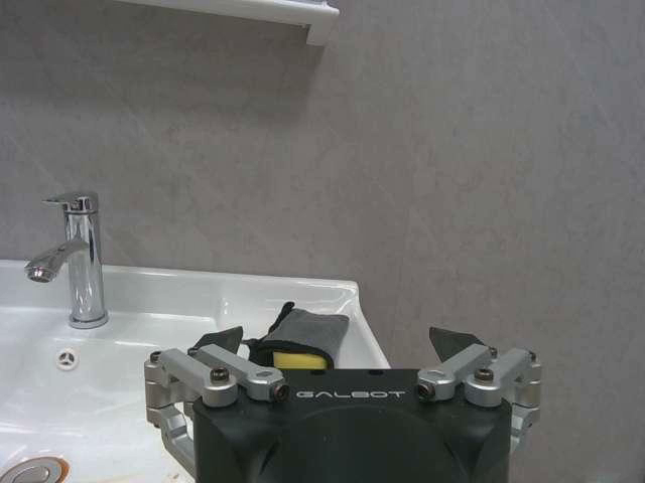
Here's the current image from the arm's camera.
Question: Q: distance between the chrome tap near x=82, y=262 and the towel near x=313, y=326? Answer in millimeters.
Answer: Approximately 334 mm.

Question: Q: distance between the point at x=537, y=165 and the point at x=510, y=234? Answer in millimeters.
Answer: Approximately 128 mm.

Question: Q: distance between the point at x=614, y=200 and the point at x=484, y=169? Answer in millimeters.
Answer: Approximately 260 mm.

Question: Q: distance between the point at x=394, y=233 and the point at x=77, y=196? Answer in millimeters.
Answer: Approximately 478 mm.

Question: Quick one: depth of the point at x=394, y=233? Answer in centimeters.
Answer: Approximately 67.3 cm.

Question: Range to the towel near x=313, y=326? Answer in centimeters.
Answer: Approximately 54.1 cm.

